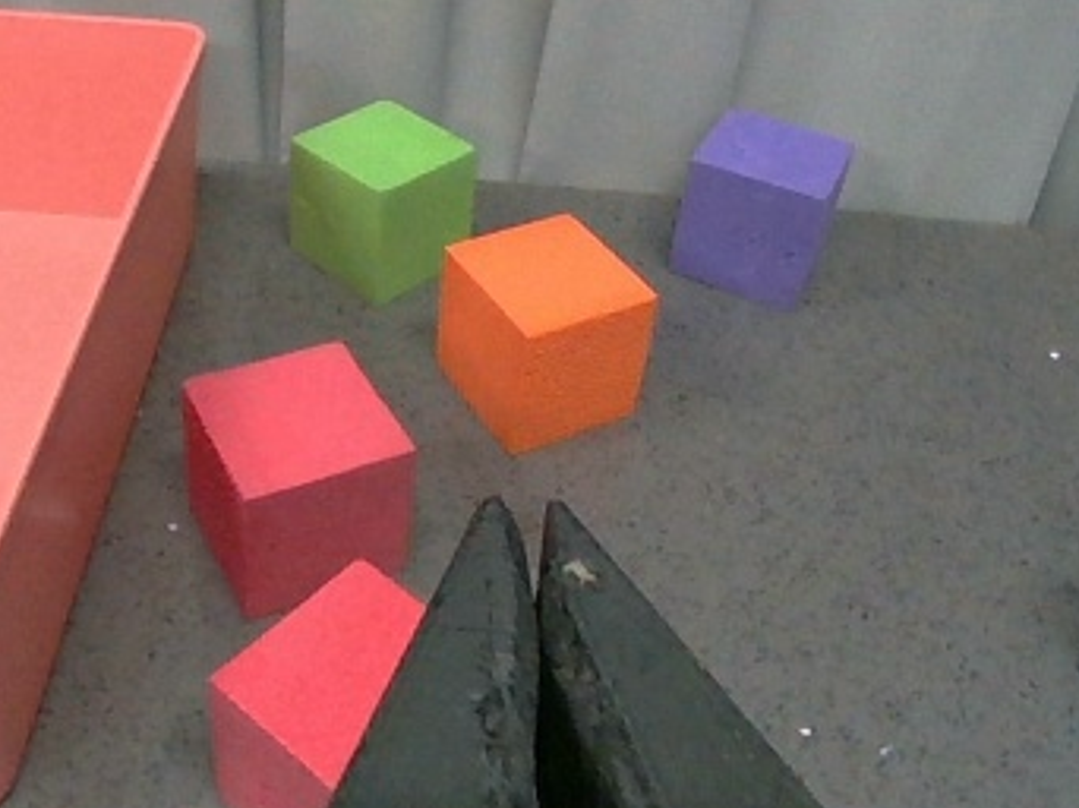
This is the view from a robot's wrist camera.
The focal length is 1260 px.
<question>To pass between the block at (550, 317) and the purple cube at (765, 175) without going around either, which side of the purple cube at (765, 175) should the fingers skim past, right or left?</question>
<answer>left</answer>
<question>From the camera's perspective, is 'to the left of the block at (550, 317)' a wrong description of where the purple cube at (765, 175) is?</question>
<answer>yes</answer>
